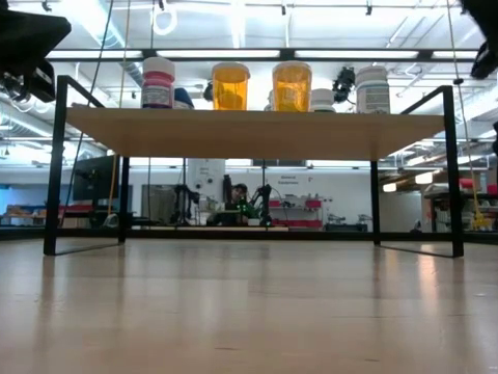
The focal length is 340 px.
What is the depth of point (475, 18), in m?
0.398
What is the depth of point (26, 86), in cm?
42.2
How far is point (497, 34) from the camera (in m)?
0.393
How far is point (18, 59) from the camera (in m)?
0.376
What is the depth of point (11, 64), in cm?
38.2
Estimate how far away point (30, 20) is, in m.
0.356
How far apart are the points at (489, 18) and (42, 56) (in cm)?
51.4
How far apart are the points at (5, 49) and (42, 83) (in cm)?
9.9
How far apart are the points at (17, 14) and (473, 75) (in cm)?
55.8
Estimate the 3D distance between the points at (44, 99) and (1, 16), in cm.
10.7
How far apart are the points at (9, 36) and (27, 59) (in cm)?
3.1
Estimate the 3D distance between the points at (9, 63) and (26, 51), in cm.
2.5
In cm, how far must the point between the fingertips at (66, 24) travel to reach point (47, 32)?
2.3
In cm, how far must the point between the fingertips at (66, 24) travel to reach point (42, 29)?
2.6
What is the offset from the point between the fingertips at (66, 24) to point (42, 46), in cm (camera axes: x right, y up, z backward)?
-2.9, -2.3, -0.2
